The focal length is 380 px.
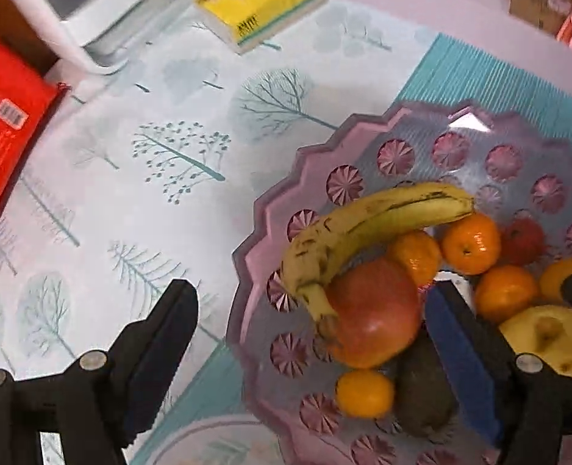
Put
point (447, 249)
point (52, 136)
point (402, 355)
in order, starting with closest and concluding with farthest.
point (402, 355) → point (447, 249) → point (52, 136)

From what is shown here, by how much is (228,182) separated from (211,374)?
6.51 inches

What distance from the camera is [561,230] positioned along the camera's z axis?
0.221 metres

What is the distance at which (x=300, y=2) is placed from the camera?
370mm

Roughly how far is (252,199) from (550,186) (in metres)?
0.242

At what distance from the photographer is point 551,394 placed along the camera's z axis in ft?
0.201

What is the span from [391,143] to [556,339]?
17.3cm

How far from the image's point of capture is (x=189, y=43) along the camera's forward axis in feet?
1.348

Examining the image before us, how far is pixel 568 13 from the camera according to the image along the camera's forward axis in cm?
93.8

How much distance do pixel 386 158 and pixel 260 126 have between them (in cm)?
13.8

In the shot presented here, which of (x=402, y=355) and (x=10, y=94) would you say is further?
(x=10, y=94)

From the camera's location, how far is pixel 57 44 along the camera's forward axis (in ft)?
1.202

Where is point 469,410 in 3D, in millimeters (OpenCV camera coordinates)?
(43, 44, 75)

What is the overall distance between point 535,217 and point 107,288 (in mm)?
366

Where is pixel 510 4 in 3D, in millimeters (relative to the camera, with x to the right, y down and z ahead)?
(933, -923, 1135)

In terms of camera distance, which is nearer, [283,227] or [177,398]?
[283,227]

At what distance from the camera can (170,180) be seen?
34.6 cm

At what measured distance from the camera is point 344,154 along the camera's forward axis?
0.252m

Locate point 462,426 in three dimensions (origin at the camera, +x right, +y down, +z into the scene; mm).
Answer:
(114, 133, 206)

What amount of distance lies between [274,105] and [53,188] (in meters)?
0.275

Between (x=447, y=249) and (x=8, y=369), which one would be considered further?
(x=8, y=369)

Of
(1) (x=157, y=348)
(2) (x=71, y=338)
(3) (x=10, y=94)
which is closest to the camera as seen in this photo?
(1) (x=157, y=348)

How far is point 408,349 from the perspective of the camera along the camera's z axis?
8.31 inches
